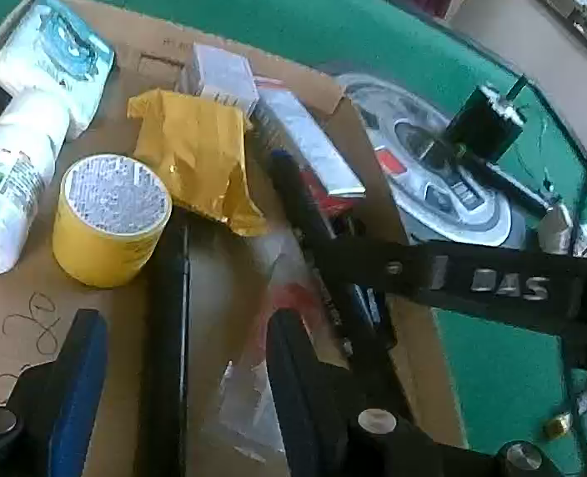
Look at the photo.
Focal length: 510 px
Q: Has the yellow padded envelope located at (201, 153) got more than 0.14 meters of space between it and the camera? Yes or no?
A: yes
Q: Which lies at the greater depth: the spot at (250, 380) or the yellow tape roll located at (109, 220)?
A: the spot at (250, 380)
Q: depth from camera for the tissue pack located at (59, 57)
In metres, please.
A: approx. 0.197 meters
